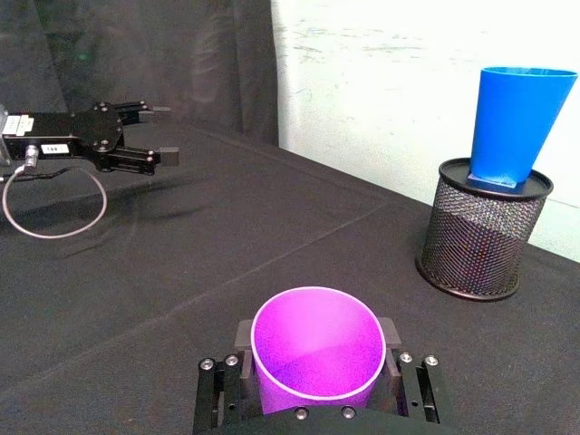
How far does pixel [163, 50] lie from the point of view of this shot? No need to be exact. Tell me briefly.
=> It's about 0.77m away.
Compute the depth of pixel [54, 34] in camera coordinates. No need to be exact. Tell me briefly.
=> Its depth is about 0.65m.
between pixel [131, 376] and pixel [502, 176] which is further from camera
Tell me briefly.
=> Pixel [502, 176], by depth.
depth of pixel [367, 420]
No need to be exact. Tell me briefly.
=> That's 0.10m.
How far does the camera sit from pixel [60, 224]? No need to be exact. Tell me briefly.
=> That's 0.41m.
